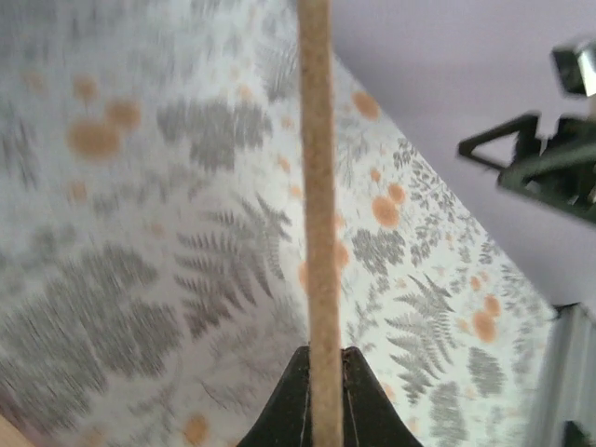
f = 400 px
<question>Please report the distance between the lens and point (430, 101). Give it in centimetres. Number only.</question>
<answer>60.0</answer>
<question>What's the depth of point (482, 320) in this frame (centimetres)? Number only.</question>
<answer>50.8</answer>
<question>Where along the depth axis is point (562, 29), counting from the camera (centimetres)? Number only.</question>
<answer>46.2</answer>
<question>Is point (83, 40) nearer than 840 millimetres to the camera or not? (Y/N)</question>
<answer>Y.</answer>
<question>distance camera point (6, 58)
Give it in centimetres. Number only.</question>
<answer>34.8</answer>
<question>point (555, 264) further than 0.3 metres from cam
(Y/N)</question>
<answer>Y.</answer>
